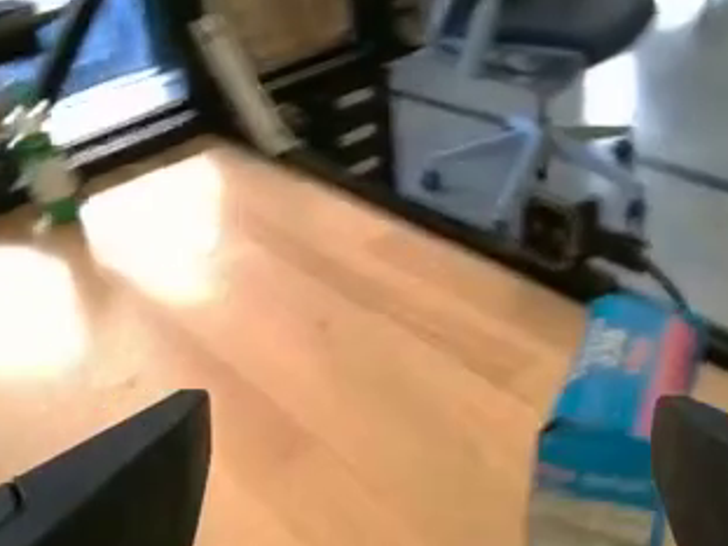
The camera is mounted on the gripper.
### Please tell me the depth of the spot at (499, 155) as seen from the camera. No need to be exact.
2.4 meters

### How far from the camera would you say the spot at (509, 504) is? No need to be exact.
0.4 meters

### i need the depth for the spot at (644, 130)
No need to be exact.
2.6 meters

